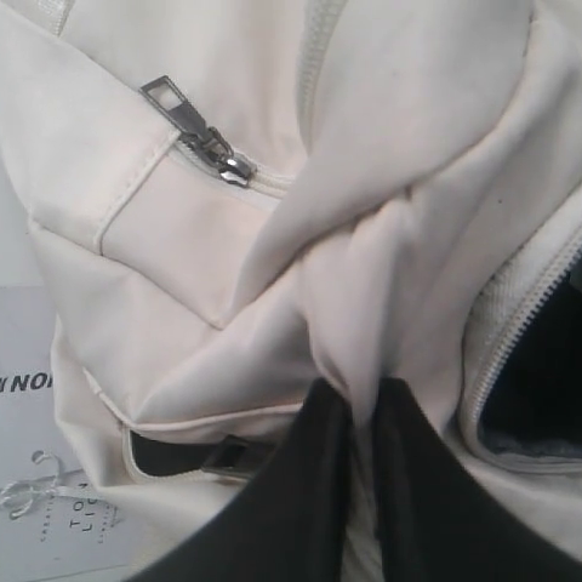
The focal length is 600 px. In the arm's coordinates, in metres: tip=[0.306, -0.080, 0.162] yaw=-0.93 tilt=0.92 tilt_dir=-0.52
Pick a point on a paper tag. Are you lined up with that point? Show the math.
Paper tag: pixel (13, 401)
Going straight down, the gripper lands at: (158, 373)
Error right in the picture ≈ -0.006 m
Error up in the picture ≈ -0.020 m
Picture right, in the arm's axes = (cos(yaw), sin(yaw)) = (cos(-0.93), sin(-0.93)) = (0.598, -0.802)
Picture up, in the arm's axes = (-sin(yaw), cos(yaw)) = (0.802, 0.598)
Move = error right · picture right + error up · picture up = -0.006 · (0.598, -0.802) + (-0.020) · (0.802, 0.598) = (-0.020, -0.007) m
Goal = tip + move = (0.306, -0.080) + (-0.020, -0.007) = (0.286, -0.087) m
Length of the move = √((-0.020)² + (-0.007)²) = 0.021 m
Lined up (within 0.02 m)? 0.021 ≥ 0.02, so no
